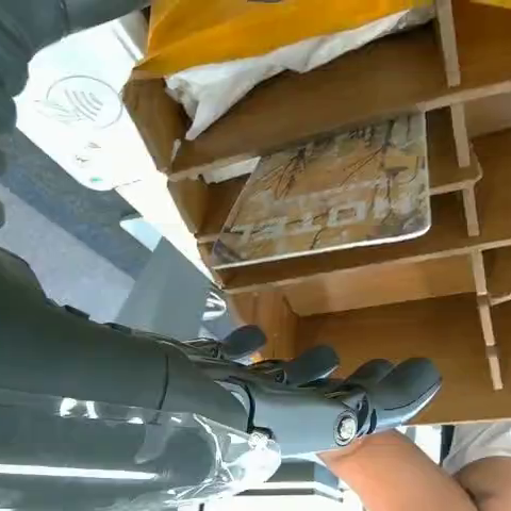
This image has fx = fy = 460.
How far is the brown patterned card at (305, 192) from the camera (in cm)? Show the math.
Actual size: about 5.2 cm
Opposite edges: (236, 203), (427, 174)
Apparent size = sqrt((427 - 236)^2 + (203 - 174)^2) = 193 px
Depth = focal length * actual size / apparent size = 460 * 5.2 / 193 = 12.4 cm
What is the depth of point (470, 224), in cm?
15.6
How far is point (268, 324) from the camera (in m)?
0.222
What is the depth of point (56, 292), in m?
1.851
